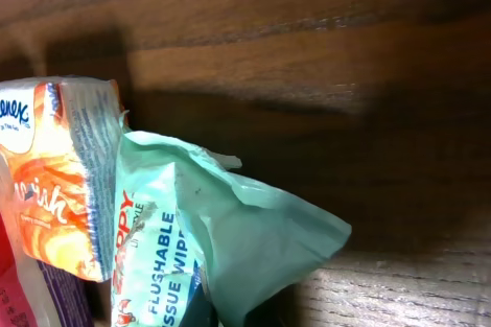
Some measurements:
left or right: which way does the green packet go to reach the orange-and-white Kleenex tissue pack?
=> left
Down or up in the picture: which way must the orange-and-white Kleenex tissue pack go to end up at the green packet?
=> down
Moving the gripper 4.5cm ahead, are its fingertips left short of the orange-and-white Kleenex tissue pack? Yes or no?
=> no
